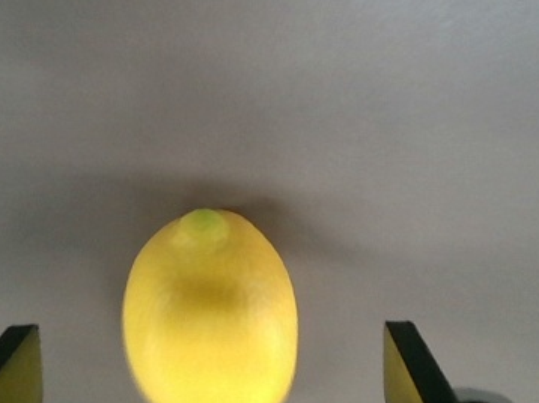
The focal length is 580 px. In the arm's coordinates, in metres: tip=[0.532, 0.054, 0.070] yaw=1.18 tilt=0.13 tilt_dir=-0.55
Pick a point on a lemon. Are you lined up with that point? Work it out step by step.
Lemon: at (208, 299)
Going straight down, the gripper lands at: (220, 270)
Gap right in the picture ≈ -0.004 m
Gap up in the picture ≈ -0.008 m
Picture right, in the arm's axes = (cos(yaw), sin(yaw)) = (cos(1.18), sin(1.18)) = (0.381, 0.925)
Picture up, in the arm's axes = (-sin(yaw), cos(yaw)) = (-0.925, 0.381)
Move = gap right × picture right + gap up × picture up = -0.004 × (0.381, 0.925) + (-0.008) × (-0.925, 0.381) = (0.006, -0.007) m
Goal = tip + move = (0.532, 0.054) + (0.006, -0.007) = (0.538, 0.047) m
Length of the move = √(0.006² + (-0.007)²) = 0.009 m
Lined up (within 0.02 m)? 0.009 < 0.02, so yes
